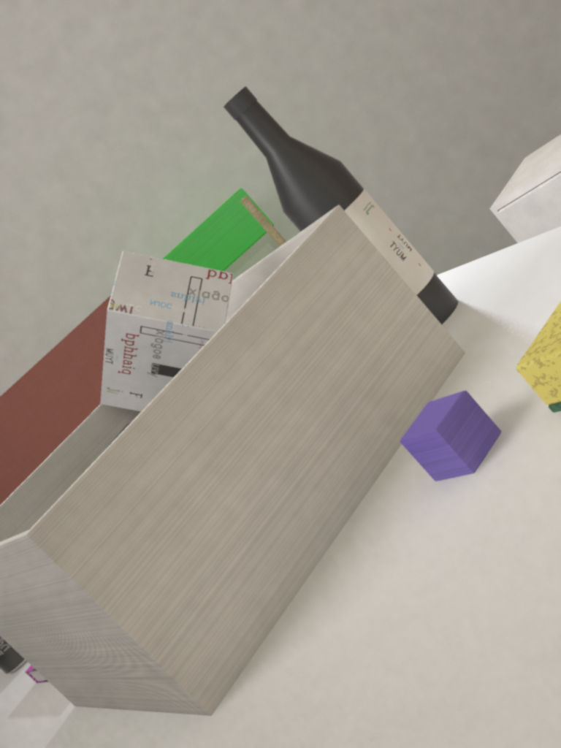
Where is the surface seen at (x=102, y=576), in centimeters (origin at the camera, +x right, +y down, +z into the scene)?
(-11.3, 12.9, 60.6)

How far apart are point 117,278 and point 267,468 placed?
0.760ft

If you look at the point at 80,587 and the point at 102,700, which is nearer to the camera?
the point at 80,587

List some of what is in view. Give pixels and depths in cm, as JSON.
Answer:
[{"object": "box", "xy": [158, 325], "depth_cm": 80.1}]

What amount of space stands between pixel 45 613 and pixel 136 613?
10.7 centimetres

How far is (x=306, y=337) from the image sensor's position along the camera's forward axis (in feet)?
2.433

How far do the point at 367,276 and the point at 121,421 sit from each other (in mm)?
289

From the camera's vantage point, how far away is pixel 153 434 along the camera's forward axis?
0.650 metres

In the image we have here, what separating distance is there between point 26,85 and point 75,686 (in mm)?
2898

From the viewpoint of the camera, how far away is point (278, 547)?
2.227 feet

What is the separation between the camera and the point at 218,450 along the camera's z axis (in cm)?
67.4

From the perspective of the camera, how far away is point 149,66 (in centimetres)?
330.9

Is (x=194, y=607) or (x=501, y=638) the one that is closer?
(x=501, y=638)

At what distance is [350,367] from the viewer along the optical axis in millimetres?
757

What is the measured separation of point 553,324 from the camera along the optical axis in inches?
24.11

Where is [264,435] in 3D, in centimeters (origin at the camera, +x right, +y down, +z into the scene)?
(-1.2, 4.5, 69.7)

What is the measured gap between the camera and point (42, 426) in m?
1.859

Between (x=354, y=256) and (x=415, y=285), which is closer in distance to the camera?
(x=354, y=256)
